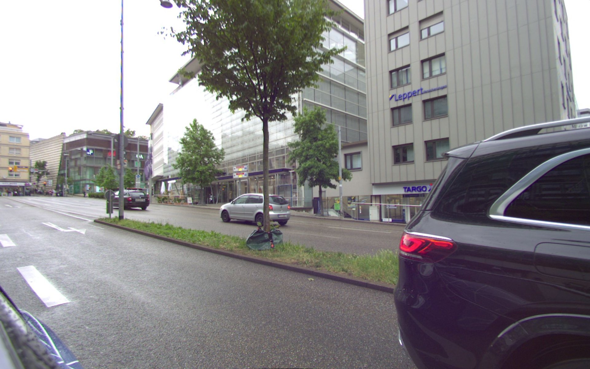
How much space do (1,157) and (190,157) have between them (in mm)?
79863

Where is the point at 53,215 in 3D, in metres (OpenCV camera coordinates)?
(-13.81, 1.78, 17.87)

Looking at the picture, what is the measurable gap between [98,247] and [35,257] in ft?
4.20

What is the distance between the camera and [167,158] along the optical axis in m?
63.9

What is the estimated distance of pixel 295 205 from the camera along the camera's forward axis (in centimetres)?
1372

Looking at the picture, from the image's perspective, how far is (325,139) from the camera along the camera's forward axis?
21050mm

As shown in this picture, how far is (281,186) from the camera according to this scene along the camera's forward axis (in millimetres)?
36432

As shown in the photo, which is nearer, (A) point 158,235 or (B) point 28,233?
(A) point 158,235

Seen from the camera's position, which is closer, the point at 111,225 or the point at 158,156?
the point at 111,225

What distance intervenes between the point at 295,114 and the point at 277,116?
0.73 metres

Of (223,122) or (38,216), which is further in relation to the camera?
(223,122)

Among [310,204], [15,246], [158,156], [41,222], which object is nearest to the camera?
[15,246]

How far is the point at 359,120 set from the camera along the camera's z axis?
41.6m

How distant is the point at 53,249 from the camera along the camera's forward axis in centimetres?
779

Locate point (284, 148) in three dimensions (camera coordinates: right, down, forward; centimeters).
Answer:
(-67, -399, 3577)

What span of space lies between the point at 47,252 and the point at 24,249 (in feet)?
2.92

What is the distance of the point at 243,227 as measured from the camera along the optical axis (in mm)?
13225

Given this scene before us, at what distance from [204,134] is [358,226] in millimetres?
23355

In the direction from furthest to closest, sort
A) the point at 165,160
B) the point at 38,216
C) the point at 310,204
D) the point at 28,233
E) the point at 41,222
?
the point at 165,160, the point at 310,204, the point at 38,216, the point at 41,222, the point at 28,233

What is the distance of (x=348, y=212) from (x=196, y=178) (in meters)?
16.0

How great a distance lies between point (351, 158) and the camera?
2875cm

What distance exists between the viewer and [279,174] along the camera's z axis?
115 ft

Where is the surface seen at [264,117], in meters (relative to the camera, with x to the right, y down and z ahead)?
(-0.61, -1.49, 7.13)
